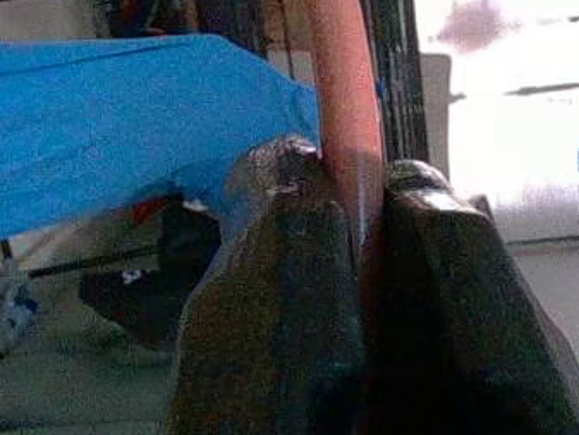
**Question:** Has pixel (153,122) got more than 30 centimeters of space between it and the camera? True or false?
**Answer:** true

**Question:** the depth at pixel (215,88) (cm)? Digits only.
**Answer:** 82.1

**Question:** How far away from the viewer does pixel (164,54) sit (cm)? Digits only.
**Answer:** 78.9

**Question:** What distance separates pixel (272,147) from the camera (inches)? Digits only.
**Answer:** 3.4

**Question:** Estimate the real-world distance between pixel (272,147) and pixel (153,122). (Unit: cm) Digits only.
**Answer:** 77.1

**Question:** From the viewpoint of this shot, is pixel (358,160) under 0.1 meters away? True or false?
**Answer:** true

